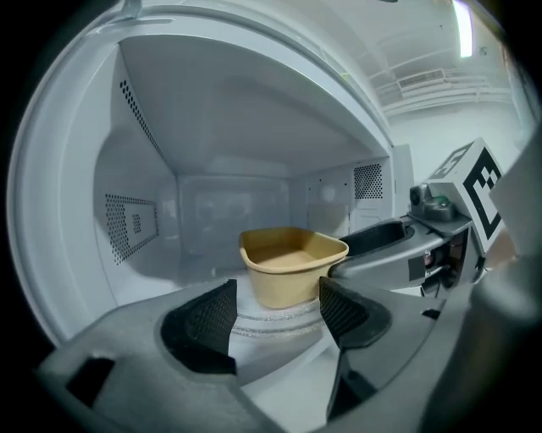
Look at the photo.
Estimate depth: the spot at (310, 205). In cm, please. 29.9 cm
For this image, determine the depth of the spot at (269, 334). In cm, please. 8.0 cm
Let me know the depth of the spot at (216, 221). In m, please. 0.275 m
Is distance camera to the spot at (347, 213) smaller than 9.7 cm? no
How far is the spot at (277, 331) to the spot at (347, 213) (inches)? 8.4 in
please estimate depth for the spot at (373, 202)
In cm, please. 17.7 cm
